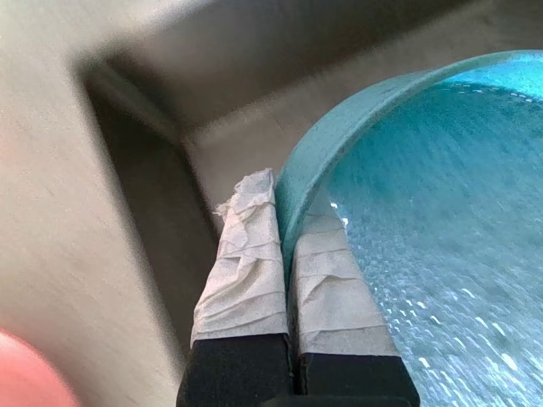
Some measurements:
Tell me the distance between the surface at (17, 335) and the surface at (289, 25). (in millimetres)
~340mm
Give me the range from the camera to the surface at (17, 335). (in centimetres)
~27.3cm
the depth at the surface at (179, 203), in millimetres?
~415mm
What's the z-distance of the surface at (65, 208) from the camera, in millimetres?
~285mm
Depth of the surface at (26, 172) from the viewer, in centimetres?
~29.2cm
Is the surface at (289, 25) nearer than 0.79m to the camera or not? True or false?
true
